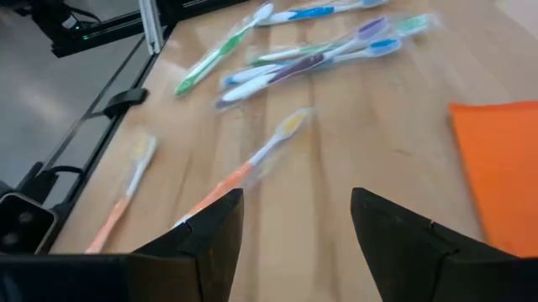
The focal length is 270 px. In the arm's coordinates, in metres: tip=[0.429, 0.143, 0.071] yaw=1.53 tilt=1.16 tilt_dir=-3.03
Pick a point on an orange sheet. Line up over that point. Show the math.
Orange sheet: pixel (496, 128)
Where the gripper would land: (326, 264)
Gap right in the image ≈ 0.124 m
Gap up in the image ≈ 0.073 m
Image right, in the arm's axes = (cos(yaw), sin(yaw)) = (cos(1.53), sin(1.53)) = (0.041, 0.999)
Image up, in the arm's axes = (-sin(yaw), cos(yaw)) = (-0.999, 0.041)
Move = gap right × image right + gap up × image up = 0.124 × (0.041, 0.999) + 0.073 × (-0.999, 0.041) = (-0.068, 0.127) m
Target = tip + move = (0.429, 0.143) + (-0.068, 0.127) = (0.361, 0.270) m
Length of the move = √((-0.068)² + 0.127²) = 0.144 m
Already lined up (within 0.02 m)? 0.144 ≥ 0.02, so no
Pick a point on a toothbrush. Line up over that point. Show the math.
Toothbrush: pixel (145, 151)
Where the gripper would land: (326, 264)
Gap right in the image ≈ -0.155 m
Gap up in the image ≈ 0.119 m
Image right, in the arm's axes = (cos(yaw), sin(yaw)) = (cos(1.53), sin(1.53)) = (0.041, 0.999)
Image up, in the arm's axes = (-sin(yaw), cos(yaw)) = (-0.999, 0.041)
Move = gap right × image right + gap up × image up = -0.155 × (0.041, 0.999) + 0.119 × (-0.999, 0.041) = (-0.125, -0.150) m
Target = tip + move = (0.429, 0.143) + (-0.125, -0.150) = (0.304, -0.007) m
Length of the move = √((-0.125)² + (-0.150)²) = 0.195 m
Already lined up (within 0.02 m)? 0.195 ≥ 0.02, so no
